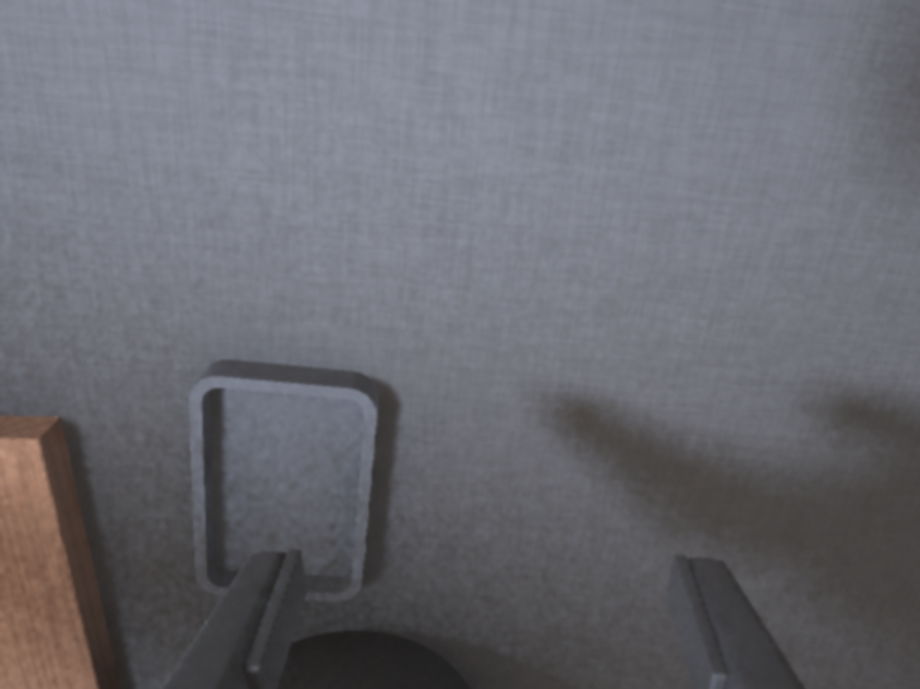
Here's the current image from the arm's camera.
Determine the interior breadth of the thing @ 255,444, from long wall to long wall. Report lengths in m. 0.05
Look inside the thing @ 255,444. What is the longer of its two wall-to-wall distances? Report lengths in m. 0.08
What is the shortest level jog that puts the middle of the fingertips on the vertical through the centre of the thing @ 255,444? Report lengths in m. 0.08
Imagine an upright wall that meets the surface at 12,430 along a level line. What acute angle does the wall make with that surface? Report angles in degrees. 1
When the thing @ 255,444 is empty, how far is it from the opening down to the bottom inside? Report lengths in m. 0.01
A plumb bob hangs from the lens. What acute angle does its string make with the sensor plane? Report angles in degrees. 67
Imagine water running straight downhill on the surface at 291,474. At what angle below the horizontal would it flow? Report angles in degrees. 0
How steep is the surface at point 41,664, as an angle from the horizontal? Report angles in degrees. 0
